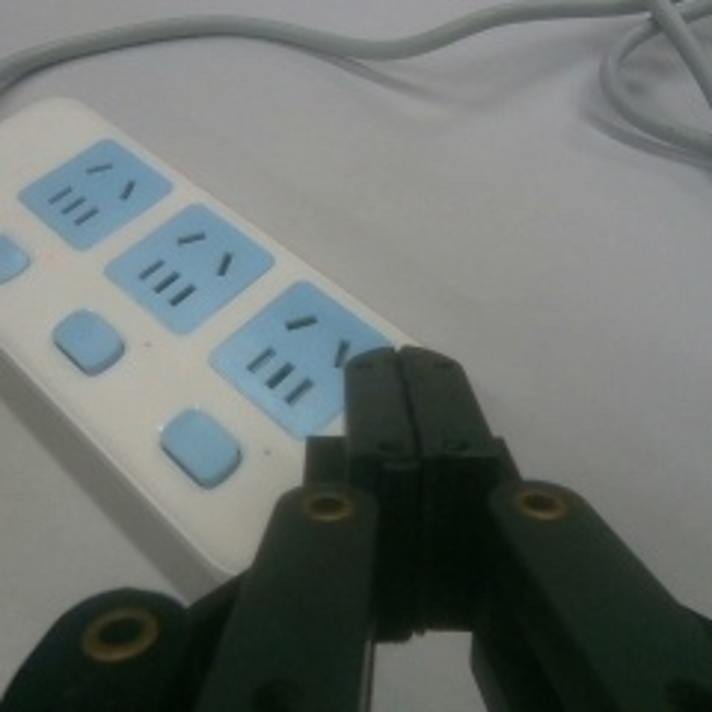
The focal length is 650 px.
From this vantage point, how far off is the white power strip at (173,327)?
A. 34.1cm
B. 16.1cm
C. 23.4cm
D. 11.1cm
B.
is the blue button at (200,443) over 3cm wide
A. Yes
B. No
B.
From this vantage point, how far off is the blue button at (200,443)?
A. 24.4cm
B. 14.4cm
B.
